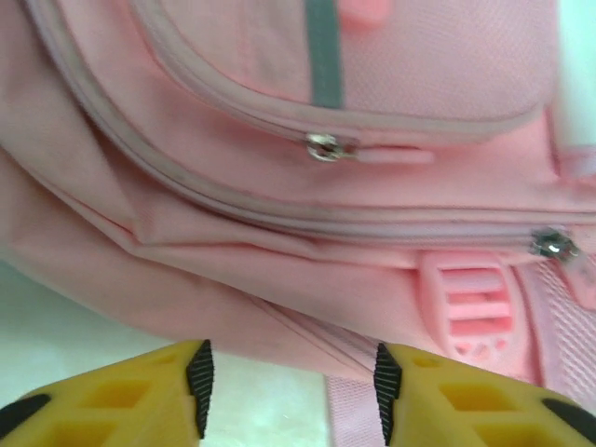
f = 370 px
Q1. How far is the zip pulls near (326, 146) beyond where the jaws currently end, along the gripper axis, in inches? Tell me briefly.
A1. About 1.3 inches along the axis.

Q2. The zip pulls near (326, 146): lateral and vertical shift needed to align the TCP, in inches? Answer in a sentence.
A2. Jog 0.3 inches right and 1.9 inches up.

